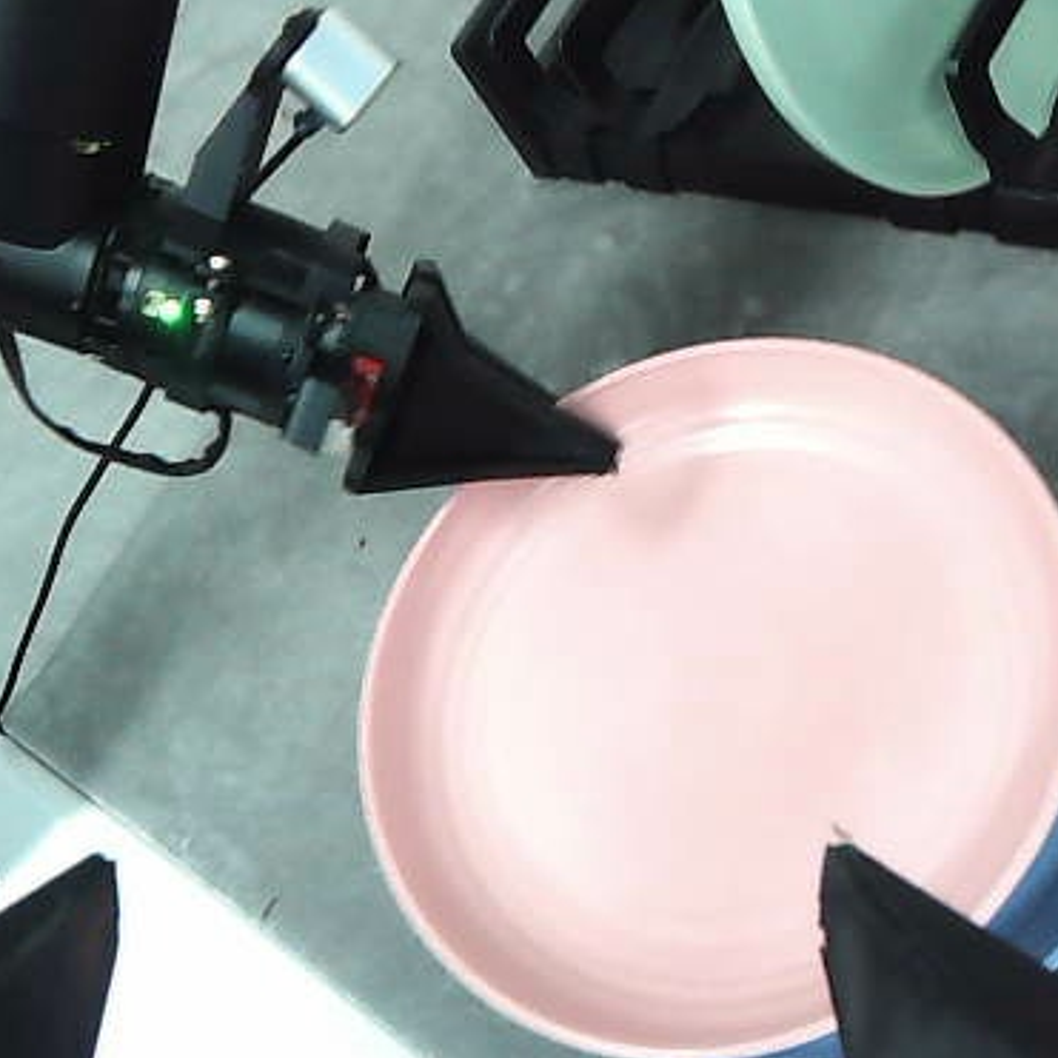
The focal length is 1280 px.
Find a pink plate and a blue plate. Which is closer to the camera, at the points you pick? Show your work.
Pink plate: at (742, 651), depth ≈ 35.5 cm
Blue plate: at (1053, 908), depth ≈ 32.2 cm
Compare the depths: 32.2 < 35.5
Closer: blue plate
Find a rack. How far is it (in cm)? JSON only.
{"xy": [617, 32], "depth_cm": 55.6}
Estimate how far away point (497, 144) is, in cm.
63.1
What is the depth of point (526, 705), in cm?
38.1
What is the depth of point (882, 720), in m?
0.326
